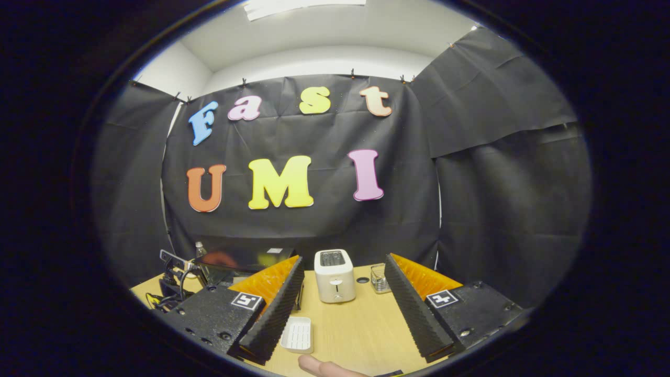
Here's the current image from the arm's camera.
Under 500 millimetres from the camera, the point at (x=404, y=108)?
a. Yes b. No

b

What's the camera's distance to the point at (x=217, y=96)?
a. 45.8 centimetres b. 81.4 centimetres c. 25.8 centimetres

b

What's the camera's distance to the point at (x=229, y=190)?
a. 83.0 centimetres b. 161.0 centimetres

a

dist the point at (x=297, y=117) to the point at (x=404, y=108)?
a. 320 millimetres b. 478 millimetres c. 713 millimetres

c

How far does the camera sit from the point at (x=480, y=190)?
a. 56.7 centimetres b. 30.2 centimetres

a

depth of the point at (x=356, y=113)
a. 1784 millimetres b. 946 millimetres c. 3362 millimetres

b

